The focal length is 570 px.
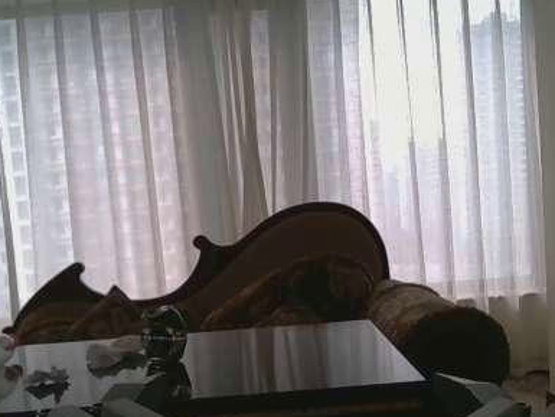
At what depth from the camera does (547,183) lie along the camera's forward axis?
2565 mm

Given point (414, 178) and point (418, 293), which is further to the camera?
point (414, 178)

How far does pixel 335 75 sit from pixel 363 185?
0.608 metres

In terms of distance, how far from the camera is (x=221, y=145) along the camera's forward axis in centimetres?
305.2

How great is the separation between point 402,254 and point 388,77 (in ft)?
3.158

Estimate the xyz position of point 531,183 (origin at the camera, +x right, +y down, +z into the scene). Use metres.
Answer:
(1.394, -0.133, 3.109)

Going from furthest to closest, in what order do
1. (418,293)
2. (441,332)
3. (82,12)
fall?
(82,12) → (418,293) → (441,332)

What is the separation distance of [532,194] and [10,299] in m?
2.900

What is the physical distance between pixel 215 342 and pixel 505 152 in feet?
8.168

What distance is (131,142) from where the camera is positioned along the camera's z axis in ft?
9.951

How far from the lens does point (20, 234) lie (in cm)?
300.3

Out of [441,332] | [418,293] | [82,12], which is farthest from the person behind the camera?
[82,12]

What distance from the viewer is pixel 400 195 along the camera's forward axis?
121.74 inches

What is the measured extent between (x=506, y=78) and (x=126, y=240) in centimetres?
223.5

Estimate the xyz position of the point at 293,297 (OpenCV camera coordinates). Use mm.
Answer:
(62, 347, 2165)

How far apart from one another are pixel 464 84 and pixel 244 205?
1.356 m

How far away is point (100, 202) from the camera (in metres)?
3.025

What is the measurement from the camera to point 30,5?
9.887 feet

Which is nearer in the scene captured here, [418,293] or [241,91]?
[418,293]

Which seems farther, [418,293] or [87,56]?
[87,56]

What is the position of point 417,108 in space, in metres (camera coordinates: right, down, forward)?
(0.755, -0.534, 3.095)

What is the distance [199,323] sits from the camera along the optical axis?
7.263 ft

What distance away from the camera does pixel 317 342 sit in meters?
1.049
